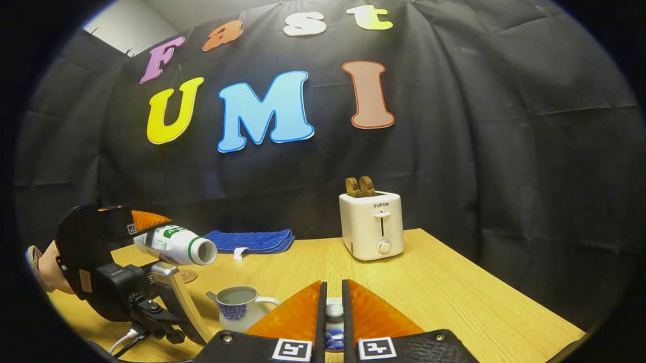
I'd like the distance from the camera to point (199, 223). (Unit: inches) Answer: 29.9 inches.
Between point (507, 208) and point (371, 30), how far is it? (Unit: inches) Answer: 38.4 inches.
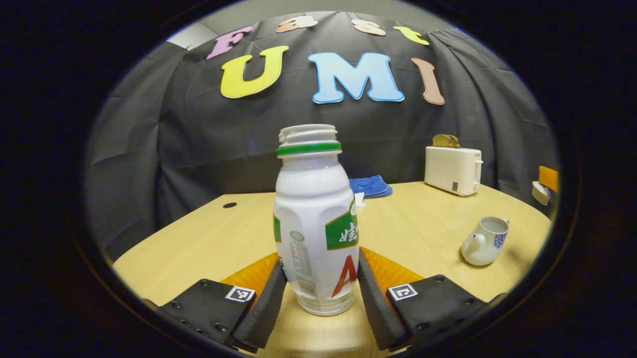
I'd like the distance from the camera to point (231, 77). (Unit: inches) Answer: 20.8 inches.
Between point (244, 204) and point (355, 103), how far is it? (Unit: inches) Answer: 24.8 inches.
